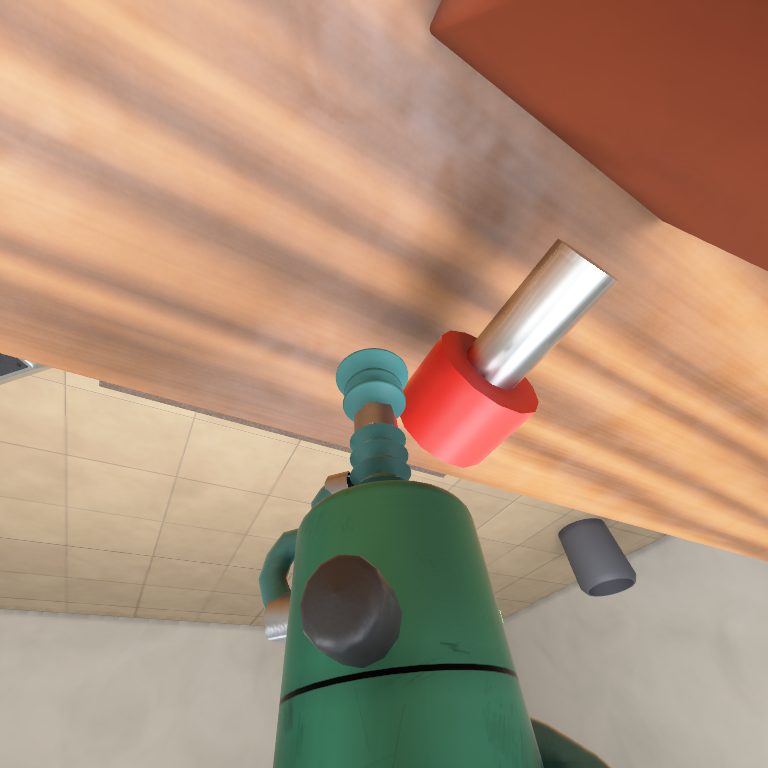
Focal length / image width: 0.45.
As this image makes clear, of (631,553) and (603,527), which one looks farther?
(631,553)

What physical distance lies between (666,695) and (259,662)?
2671 millimetres

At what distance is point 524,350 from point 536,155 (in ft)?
0.32

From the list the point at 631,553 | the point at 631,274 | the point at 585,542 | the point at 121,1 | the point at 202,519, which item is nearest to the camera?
the point at 121,1

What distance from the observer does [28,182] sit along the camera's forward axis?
0.517 feet

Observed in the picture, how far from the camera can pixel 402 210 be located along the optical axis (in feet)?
0.58

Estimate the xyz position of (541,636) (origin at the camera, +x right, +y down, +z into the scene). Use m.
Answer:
(1.267, 2.031, 2.912)

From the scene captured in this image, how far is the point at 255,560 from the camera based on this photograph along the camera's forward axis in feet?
7.01

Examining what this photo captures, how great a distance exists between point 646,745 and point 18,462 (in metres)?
3.58

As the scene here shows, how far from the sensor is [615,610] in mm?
2507

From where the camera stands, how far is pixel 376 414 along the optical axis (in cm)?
10.3

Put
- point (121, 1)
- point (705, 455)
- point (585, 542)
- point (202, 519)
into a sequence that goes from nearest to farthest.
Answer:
point (121, 1), point (705, 455), point (202, 519), point (585, 542)

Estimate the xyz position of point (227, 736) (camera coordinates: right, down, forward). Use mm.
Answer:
(-1021, 2299, 2362)

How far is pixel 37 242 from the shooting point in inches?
6.83

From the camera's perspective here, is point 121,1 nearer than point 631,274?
Yes

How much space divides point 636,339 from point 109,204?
31.0cm

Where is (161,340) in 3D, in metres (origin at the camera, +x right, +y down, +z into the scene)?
(-0.131, -0.026, 0.214)

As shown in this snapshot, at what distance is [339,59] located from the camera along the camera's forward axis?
140 mm

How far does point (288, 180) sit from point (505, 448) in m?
0.26

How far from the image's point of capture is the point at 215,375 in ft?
0.77

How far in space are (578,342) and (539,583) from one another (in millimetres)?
3161

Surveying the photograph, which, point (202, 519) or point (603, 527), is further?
point (603, 527)

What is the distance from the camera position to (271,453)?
1.51m
